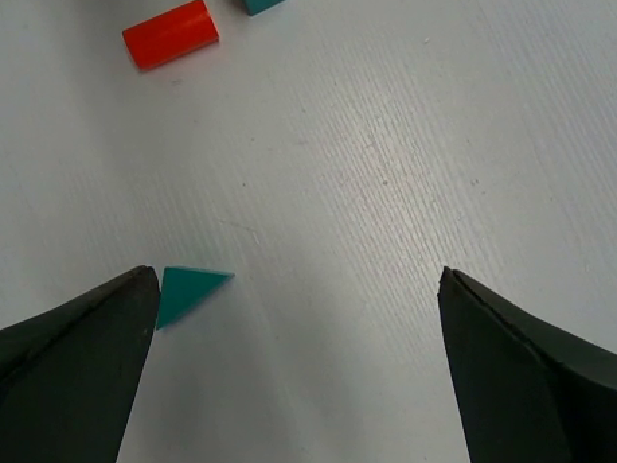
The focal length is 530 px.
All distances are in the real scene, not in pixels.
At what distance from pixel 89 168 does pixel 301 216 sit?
0.130m

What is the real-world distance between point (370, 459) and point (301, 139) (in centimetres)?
19.1

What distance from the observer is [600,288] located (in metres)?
0.307

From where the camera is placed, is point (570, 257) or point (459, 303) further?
point (570, 257)

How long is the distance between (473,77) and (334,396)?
0.207 meters

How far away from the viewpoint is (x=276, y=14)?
0.316m

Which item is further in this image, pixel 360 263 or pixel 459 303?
pixel 360 263

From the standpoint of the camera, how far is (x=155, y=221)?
1.027 feet

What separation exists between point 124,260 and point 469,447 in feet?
0.793

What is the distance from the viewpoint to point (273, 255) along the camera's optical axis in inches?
12.25

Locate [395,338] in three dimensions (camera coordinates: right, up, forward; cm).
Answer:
(5.1, -6.2, 30.8)

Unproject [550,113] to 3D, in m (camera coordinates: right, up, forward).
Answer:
(0.146, 0.071, 0.311)

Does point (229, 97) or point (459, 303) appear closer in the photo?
point (459, 303)

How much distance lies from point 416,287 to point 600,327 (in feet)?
0.368

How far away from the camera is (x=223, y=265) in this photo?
0.311 m

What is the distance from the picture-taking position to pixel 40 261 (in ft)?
1.028

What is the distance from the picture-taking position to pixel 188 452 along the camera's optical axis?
1.009ft

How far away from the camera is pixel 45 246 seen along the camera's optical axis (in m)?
0.313

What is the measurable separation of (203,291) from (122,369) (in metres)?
0.163

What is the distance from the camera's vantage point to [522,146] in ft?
1.020

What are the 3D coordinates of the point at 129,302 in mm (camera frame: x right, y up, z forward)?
(-43, -17, 128)
